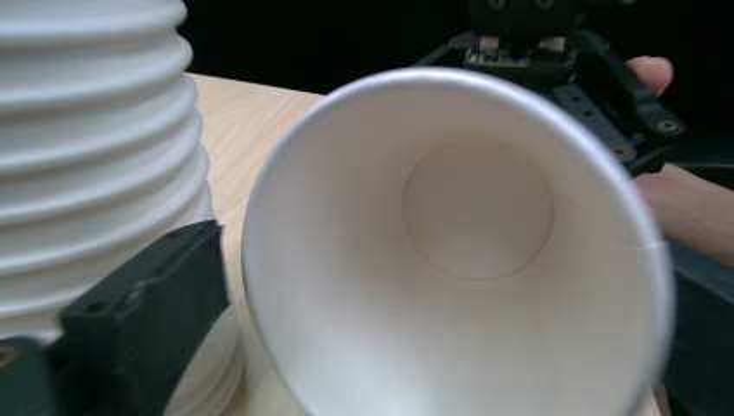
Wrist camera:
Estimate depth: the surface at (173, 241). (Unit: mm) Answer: 75 millimetres
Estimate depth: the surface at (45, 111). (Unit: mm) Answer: 76 millimetres
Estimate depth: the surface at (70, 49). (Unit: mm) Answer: 76 millimetres
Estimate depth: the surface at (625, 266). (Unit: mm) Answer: 70 millimetres
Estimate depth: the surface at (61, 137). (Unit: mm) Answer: 79 millimetres
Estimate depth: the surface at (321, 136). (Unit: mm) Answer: 80 millimetres
